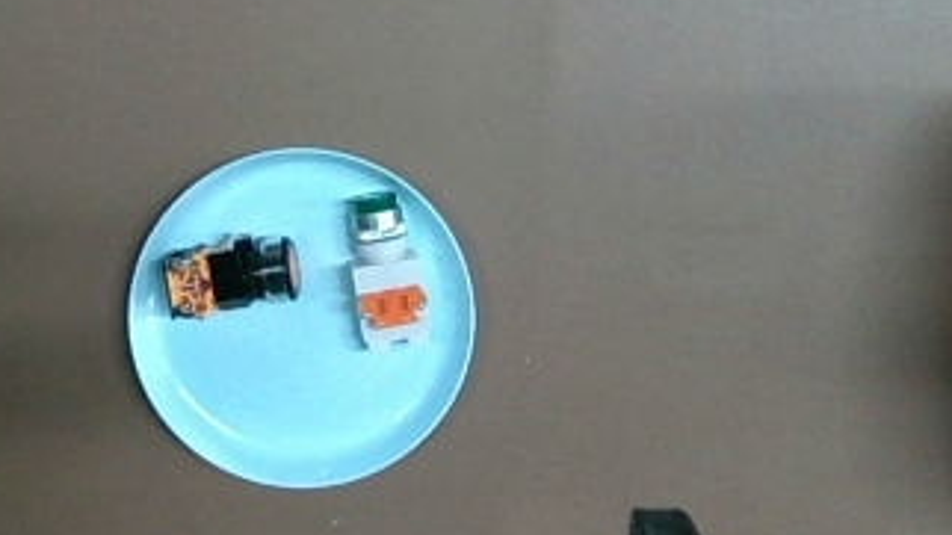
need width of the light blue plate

18.5 centimeters.

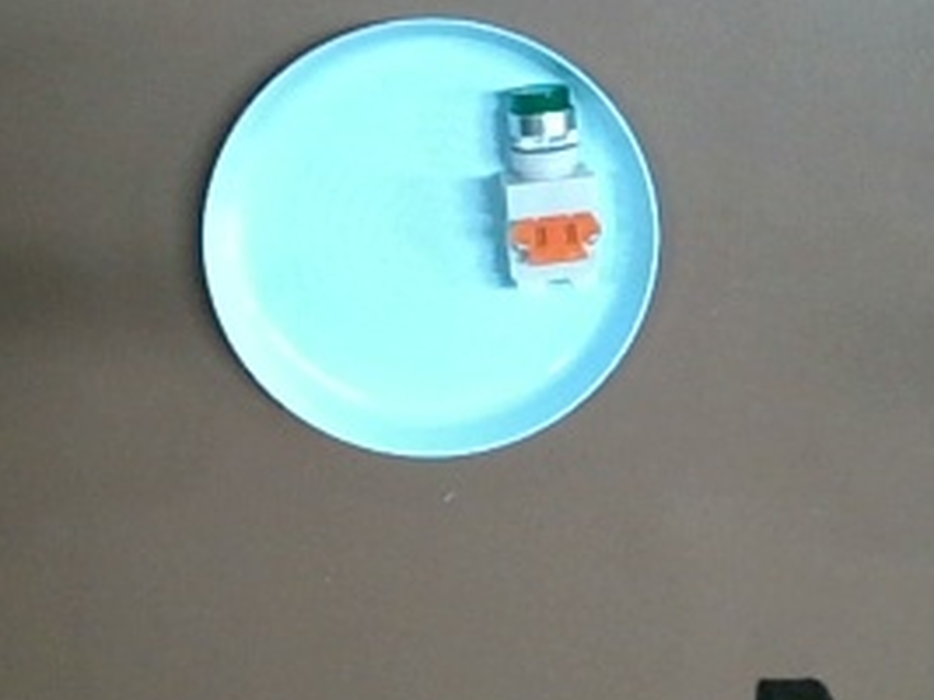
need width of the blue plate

18.3 centimeters.

